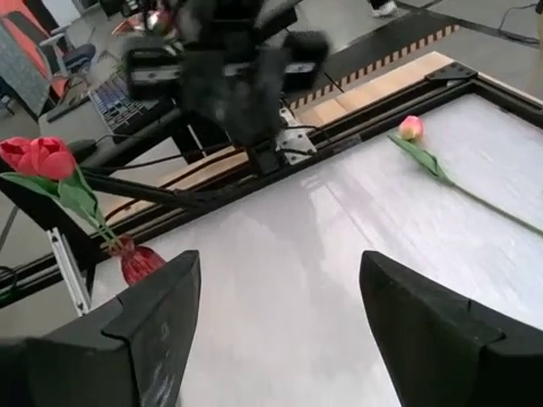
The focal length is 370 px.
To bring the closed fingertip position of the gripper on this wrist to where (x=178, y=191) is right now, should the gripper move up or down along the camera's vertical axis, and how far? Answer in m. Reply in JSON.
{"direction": "up", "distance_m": 0.040}

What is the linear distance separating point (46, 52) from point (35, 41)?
1.341 feet

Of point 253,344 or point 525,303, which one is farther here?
point 253,344

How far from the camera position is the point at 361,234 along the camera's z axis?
51.1 centimetres

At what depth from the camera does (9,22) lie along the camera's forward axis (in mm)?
3713

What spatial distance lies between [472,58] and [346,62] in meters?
0.910

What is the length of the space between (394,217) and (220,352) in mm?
293

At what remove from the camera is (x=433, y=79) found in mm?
678

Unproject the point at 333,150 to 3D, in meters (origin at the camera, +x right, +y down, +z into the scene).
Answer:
(0.107, -0.092, 0.653)

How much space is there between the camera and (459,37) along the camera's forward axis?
265.2 cm

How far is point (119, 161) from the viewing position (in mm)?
847

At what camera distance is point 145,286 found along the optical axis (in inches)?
3.02

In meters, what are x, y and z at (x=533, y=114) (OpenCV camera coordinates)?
(0.375, -0.127, 0.546)

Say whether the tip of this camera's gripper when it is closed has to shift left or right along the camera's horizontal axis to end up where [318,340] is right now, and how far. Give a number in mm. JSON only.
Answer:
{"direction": "right", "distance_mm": 50}

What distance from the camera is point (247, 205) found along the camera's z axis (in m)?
0.637

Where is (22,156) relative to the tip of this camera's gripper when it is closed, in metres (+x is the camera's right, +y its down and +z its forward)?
(-0.223, -0.061, 0.196)

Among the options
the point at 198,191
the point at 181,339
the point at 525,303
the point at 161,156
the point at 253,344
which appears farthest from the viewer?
the point at 161,156

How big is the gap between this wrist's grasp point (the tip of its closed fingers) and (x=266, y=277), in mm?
410

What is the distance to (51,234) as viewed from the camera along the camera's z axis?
1.922 ft

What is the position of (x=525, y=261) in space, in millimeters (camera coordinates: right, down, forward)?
(276, 64, 413)

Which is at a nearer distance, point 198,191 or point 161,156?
point 198,191

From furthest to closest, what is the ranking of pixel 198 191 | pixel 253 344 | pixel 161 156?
pixel 161 156
pixel 198 191
pixel 253 344

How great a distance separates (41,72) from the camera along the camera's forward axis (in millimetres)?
3917

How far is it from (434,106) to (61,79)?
4251mm

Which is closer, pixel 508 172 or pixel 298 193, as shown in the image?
pixel 508 172

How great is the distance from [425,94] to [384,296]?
0.672 m

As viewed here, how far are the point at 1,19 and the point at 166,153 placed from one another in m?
4.155
